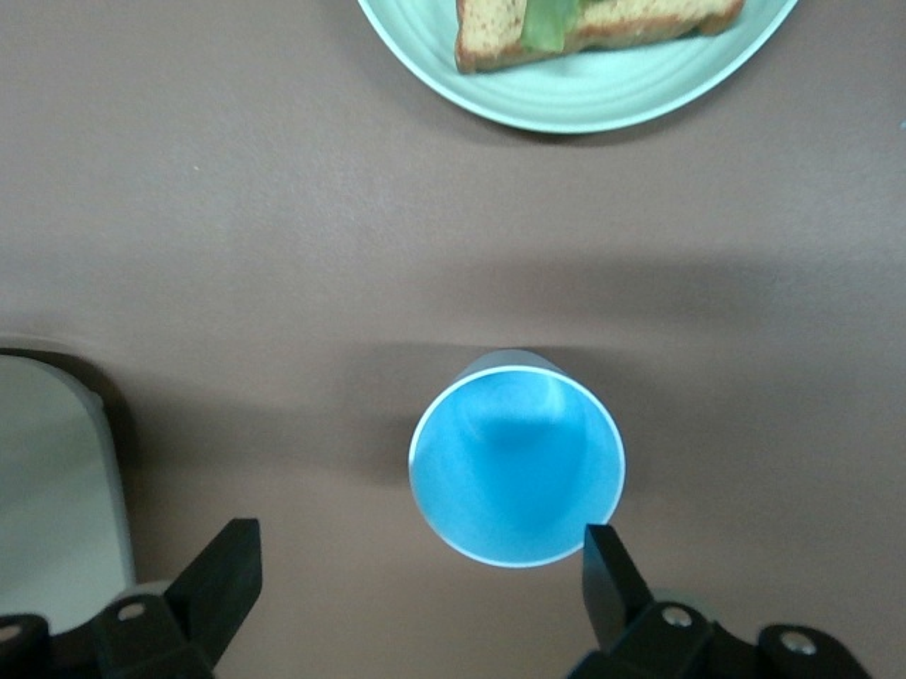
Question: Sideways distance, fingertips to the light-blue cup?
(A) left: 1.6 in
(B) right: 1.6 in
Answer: B

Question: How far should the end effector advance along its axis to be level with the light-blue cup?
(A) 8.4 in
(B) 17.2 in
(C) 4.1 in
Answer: C

